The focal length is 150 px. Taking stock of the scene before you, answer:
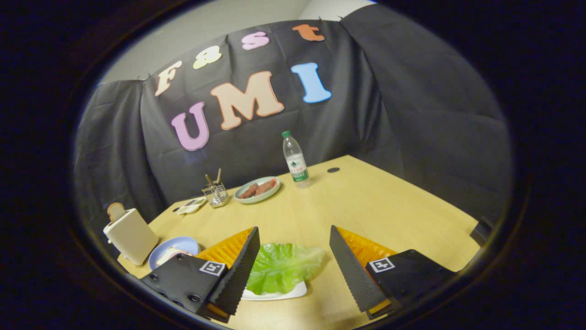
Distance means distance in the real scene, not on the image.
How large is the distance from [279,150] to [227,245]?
76.5 cm

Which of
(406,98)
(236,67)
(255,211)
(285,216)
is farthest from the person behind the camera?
(236,67)

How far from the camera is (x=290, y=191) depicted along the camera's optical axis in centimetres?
53.0

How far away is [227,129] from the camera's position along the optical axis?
0.777 metres

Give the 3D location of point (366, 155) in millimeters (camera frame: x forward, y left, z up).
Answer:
(863, -430, 109)

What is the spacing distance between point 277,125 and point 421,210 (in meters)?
0.785

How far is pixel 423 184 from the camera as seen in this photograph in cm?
66.6

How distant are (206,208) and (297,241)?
49.8cm

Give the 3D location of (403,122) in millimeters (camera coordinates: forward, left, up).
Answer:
(684, -626, 328)

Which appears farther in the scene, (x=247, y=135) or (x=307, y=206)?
(x=247, y=135)

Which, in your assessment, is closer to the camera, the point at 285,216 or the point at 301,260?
the point at 301,260

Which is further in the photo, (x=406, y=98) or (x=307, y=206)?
(x=406, y=98)

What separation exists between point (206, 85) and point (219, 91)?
0.470 feet

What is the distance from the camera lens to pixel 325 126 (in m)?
0.804

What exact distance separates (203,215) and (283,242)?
16.52 inches

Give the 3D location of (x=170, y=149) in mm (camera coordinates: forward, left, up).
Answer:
(749, 882, 173)

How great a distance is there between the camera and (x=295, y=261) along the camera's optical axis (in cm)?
20.2

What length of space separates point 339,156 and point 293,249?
28.19 inches

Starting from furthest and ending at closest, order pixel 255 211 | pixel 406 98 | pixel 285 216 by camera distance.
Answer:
pixel 406 98 > pixel 255 211 > pixel 285 216

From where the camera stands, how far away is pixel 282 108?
2.546 feet

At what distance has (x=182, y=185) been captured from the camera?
82.1 centimetres

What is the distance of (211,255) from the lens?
0.079 metres

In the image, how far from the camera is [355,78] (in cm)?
71.0
